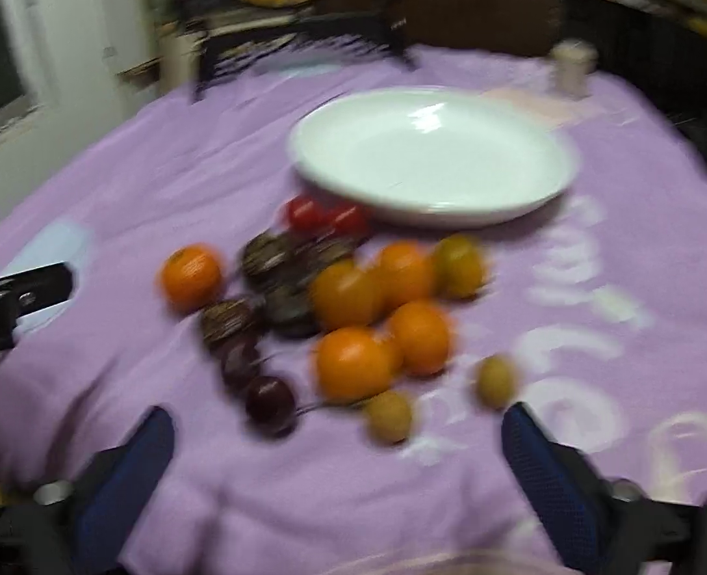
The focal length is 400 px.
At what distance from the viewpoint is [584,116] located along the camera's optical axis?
17.33 inches

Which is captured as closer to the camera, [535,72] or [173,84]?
[535,72]

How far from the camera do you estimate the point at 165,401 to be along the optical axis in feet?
0.634

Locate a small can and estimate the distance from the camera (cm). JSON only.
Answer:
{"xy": [572, 64], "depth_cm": 48.6}

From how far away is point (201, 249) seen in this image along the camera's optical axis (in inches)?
9.55

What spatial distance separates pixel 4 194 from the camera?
91.2 centimetres

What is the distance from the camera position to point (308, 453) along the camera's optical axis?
17.3 centimetres

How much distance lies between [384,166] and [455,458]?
0.258 metres

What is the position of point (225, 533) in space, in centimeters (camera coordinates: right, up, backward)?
(-5.5, -10.6, -14.2)

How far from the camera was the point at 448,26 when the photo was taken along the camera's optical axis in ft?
3.605

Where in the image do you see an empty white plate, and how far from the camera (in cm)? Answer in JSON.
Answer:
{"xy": [432, 163], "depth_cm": 34.5}

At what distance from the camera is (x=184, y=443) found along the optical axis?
0.575ft

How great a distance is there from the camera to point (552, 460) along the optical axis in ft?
0.257

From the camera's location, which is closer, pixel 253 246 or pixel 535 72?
pixel 253 246

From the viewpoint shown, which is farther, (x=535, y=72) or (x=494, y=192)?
(x=535, y=72)

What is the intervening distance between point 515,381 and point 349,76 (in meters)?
0.572

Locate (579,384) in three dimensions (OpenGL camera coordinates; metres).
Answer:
(0.123, -0.052, -0.188)

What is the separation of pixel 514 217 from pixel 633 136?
31.9 cm

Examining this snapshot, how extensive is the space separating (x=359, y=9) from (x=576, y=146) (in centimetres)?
112.6
